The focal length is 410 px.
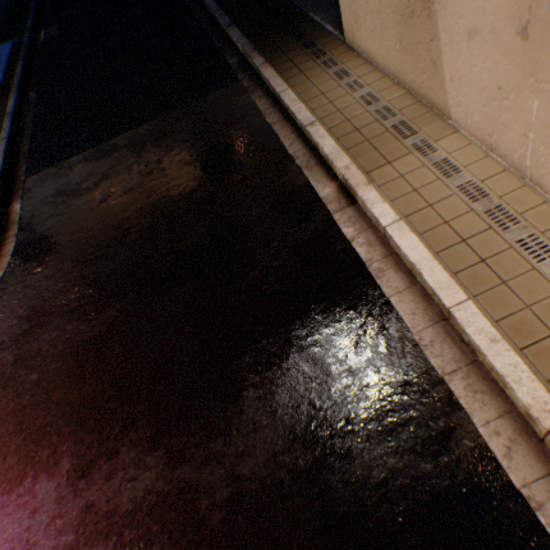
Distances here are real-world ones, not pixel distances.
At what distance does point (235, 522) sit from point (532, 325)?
3.19 metres

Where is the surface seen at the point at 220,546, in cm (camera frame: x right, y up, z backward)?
(-46, -234, -333)

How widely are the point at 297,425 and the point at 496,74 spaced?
14.0 feet

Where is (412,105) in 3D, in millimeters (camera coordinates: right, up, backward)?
(2086, 2501, -6295)

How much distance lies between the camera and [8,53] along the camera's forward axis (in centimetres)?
1520

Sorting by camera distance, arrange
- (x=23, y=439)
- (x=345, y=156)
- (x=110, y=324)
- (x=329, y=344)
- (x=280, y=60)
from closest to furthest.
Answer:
1. (x=329, y=344)
2. (x=23, y=439)
3. (x=110, y=324)
4. (x=345, y=156)
5. (x=280, y=60)

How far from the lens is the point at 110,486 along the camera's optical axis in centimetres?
403

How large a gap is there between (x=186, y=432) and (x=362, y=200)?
3478 millimetres

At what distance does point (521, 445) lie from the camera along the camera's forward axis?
3077mm

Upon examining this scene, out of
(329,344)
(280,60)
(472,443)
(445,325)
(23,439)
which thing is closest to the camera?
(472,443)

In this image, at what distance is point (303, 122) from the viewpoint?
691 cm

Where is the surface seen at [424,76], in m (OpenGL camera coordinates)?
(2.13, 2.77, -5.97)

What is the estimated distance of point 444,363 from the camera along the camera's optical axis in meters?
3.74

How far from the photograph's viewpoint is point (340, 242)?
17.1 ft

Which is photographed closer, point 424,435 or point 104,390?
point 424,435

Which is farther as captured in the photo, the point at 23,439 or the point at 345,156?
the point at 345,156

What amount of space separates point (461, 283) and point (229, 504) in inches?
121

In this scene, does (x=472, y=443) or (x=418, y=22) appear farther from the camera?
(x=418, y=22)

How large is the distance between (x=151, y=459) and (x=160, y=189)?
4657 mm

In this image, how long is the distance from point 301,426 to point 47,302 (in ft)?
14.6

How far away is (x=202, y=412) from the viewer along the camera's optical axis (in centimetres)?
424

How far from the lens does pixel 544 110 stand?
13.2ft

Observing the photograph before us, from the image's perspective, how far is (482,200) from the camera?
4660mm
